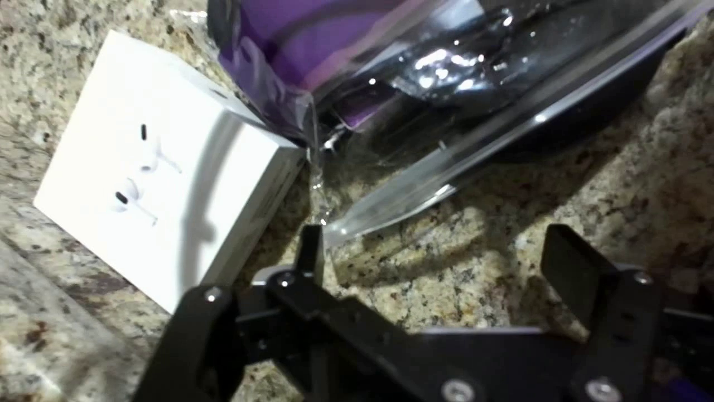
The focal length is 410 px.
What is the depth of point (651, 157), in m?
0.19
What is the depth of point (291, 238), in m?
0.23
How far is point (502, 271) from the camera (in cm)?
20.5
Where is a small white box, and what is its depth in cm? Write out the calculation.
Position in the image: (212, 200)
Opposite edges: (72, 115), (256, 241)
Size in the image = sqrt((256 - 72)^2 + (241 - 115)^2) = 223 px
Physical size ≈ 10.8 cm
Depth = focal length * physical size / size in the image = 410 * 10.8 / 223 = 19.9 cm
